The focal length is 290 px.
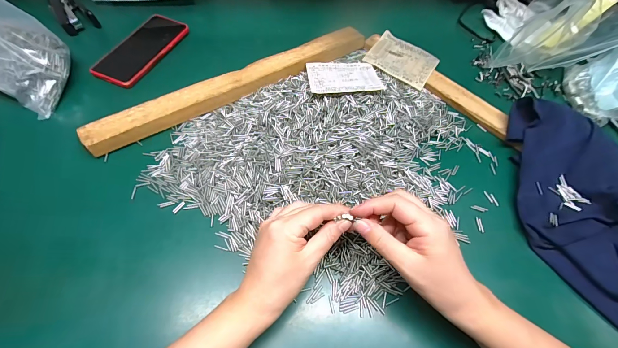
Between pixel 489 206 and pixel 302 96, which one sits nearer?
pixel 489 206

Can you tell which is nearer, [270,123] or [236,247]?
[236,247]

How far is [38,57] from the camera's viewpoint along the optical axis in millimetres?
401

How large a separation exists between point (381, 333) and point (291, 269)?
13.3 cm

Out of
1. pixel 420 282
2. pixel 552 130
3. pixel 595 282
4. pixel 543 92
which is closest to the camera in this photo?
pixel 420 282

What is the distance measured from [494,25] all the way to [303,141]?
17.71 inches

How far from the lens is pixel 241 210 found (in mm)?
351

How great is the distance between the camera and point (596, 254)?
1.075 ft

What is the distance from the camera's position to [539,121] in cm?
38.5

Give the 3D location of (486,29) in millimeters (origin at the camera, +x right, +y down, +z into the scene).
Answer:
(341, -278, 555)

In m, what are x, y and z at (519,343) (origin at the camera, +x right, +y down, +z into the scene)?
(0.173, 0.140, 0.238)

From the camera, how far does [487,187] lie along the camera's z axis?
0.389m

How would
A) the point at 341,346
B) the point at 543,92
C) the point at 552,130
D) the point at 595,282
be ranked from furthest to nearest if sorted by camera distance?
the point at 543,92 > the point at 552,130 > the point at 595,282 > the point at 341,346

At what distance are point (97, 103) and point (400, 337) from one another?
56.3cm

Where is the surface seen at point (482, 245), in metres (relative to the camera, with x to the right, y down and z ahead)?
(0.210, 0.086, 0.349)

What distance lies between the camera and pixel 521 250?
1.141 ft

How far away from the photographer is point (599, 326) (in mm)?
310

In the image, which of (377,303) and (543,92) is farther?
(543,92)

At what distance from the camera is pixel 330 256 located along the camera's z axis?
13.07 inches

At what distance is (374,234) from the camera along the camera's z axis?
26.1 cm

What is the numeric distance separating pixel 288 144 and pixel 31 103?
1.207 ft

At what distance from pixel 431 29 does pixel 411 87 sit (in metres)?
0.220

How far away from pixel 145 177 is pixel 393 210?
1.016ft
